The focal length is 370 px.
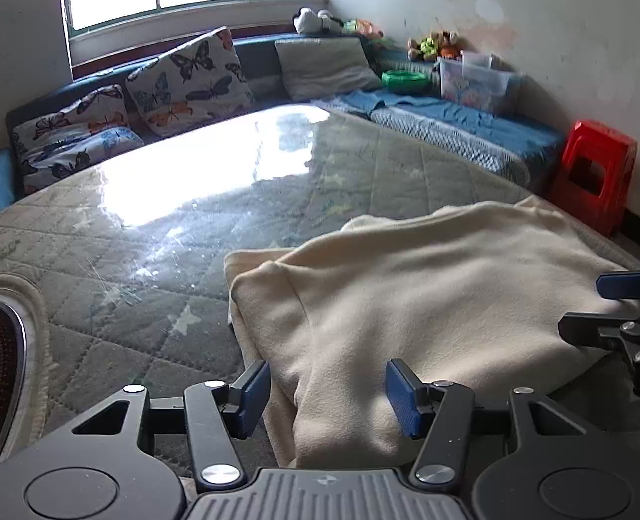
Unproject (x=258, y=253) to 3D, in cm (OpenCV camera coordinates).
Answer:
(-4.0, -0.5, 24.0)

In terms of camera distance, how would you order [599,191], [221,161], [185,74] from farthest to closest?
1. [185,74]
2. [599,191]
3. [221,161]

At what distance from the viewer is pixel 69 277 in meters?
0.254

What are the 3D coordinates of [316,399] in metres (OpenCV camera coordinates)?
(-0.002, 0.054, 0.134)

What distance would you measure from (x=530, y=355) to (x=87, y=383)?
9.29 inches

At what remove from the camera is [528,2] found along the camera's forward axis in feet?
4.316

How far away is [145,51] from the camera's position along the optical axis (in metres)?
1.869

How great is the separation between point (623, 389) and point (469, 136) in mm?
1401

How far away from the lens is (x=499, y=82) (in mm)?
1517

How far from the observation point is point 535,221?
0.253m

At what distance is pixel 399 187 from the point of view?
34.6 cm

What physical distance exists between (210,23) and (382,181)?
2617 millimetres

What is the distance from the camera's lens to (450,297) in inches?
7.34

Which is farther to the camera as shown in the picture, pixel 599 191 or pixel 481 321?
pixel 599 191

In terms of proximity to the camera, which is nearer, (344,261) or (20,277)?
(344,261)

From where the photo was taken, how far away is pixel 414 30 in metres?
2.027

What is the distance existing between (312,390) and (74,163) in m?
1.625

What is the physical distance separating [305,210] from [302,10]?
7.523ft

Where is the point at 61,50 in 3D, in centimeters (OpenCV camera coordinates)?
(-135.0, -111.9, 132.2)

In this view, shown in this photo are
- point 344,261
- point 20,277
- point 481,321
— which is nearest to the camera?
point 481,321

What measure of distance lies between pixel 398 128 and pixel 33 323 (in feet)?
5.239

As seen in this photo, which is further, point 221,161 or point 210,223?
point 221,161

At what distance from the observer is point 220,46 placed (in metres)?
1.656
